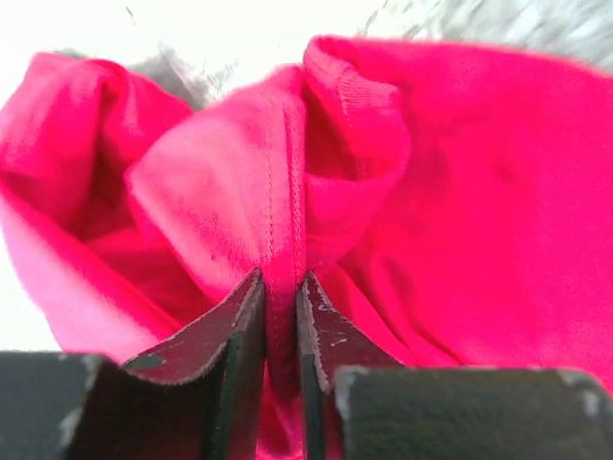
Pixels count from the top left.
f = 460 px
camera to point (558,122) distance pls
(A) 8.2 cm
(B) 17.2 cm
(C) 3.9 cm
B
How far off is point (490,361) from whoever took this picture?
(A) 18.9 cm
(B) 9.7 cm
A
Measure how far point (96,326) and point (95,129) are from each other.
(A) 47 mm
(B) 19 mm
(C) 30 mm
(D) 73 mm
D
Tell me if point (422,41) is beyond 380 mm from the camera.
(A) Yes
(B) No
B
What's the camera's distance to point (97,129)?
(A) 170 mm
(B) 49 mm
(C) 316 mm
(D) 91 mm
A
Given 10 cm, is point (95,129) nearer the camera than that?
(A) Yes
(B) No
B
